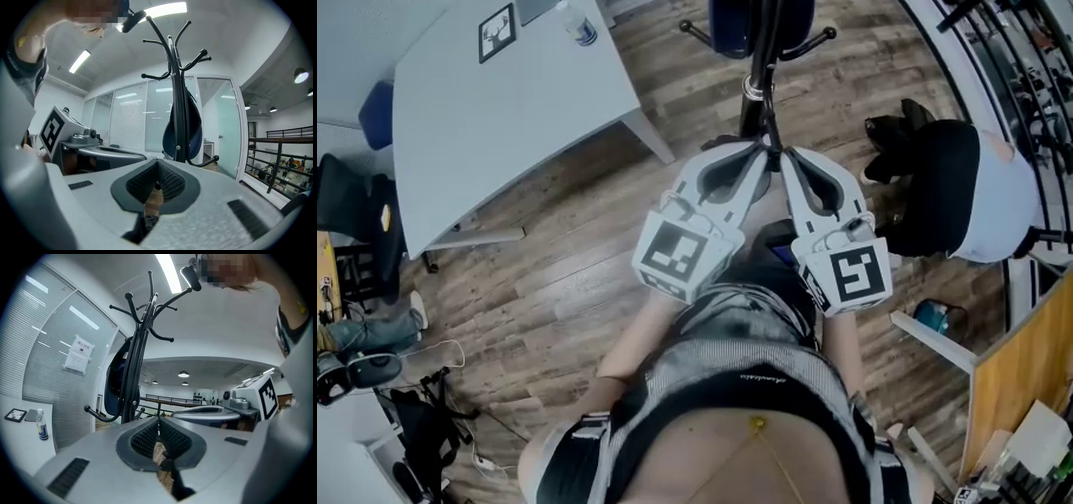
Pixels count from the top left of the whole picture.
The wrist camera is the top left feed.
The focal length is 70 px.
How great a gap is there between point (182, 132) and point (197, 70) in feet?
6.47

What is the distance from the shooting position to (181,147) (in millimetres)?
199

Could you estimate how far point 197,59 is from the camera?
16.7 cm

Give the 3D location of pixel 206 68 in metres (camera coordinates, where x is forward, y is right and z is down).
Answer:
(1.354, 1.213, -1.343)

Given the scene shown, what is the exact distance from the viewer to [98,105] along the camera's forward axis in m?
2.31

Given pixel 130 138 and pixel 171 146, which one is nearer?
pixel 171 146

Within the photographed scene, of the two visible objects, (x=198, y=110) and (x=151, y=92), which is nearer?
(x=198, y=110)

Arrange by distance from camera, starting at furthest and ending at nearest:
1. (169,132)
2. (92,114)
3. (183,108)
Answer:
(92,114)
(169,132)
(183,108)

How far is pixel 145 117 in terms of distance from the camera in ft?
5.35

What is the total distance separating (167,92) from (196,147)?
1555 millimetres

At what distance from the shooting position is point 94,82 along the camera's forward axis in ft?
8.70

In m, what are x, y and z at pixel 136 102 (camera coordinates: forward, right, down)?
(1.768, -0.527, -0.511)

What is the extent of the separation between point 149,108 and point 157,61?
147.6 cm

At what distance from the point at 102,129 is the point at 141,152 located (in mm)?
1549

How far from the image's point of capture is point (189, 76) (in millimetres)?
1473

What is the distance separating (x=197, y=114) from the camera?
254 mm

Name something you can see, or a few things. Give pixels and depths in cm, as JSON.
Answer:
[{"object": "rack", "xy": [177, 98], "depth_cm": 23.0}]

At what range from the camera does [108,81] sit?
7.501 ft
